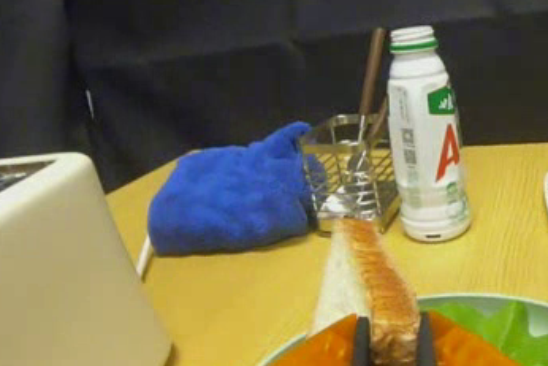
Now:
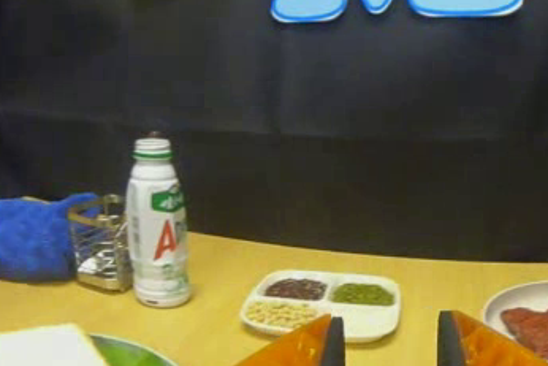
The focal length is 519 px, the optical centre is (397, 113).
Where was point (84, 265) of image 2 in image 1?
[325, 209]
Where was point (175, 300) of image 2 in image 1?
[459, 227]
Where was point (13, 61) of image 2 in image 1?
[149, 4]
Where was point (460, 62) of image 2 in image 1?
out of view
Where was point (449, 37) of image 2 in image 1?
out of view
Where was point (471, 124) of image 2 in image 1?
out of view
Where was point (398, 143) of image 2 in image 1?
out of view
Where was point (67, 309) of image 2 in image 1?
[328, 260]
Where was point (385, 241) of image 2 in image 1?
out of view
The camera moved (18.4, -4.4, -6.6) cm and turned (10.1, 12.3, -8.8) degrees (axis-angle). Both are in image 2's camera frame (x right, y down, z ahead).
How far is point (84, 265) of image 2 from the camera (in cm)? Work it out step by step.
In image 1: (325, 209)
Lens distortion: too large to triangulate
Estimated depth ≈ 51.2 cm
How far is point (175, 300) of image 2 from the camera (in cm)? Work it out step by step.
In image 1: (459, 227)
Lens distortion: too large to triangulate
Estimated depth ≈ 49.7 cm
